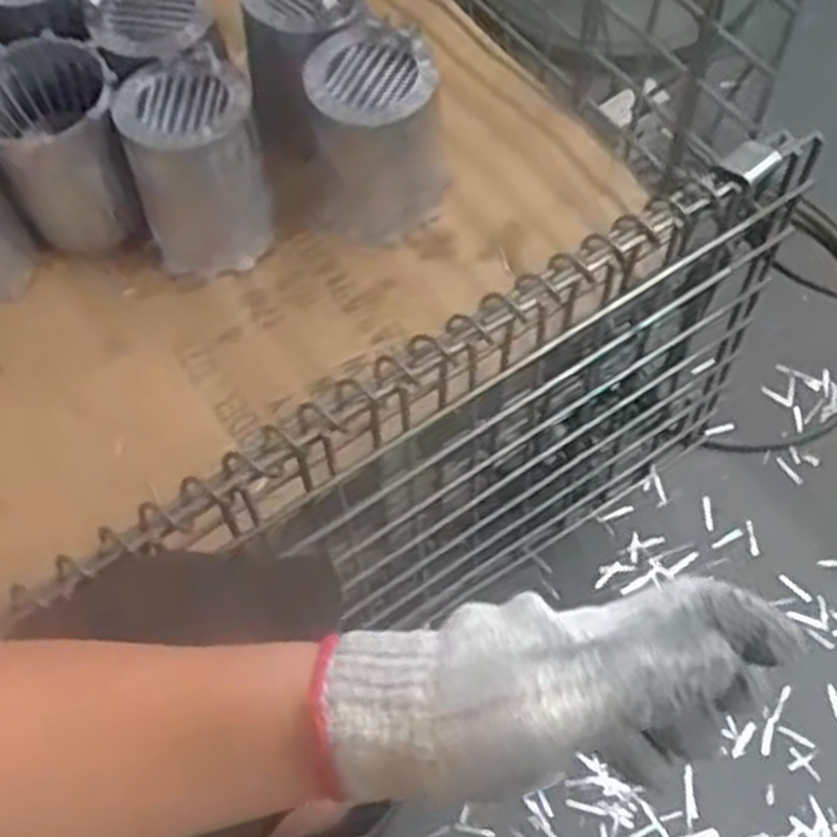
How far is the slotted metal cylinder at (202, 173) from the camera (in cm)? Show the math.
Edge pixels: (162, 60), (233, 272)
True size ≈ 15.3 cm
Size in the image = sqrt((233 - 162)^2 + (272 - 60)^2) = 224 px
Focal length ≈ 1030 px
Distance = focal length * true size / size in the image = 1030 * 15.3 / 224 = 70.4 cm
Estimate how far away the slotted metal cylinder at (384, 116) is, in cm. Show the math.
Edge pixels: (361, 21), (397, 237)
True size ≈ 15.5 cm
Size in the image = sqrt((397 - 361)^2 + (237 - 21)^2) = 219 px
Distance = focal length * true size / size in the image = 1030 * 15.5 / 219 = 72.9 cm
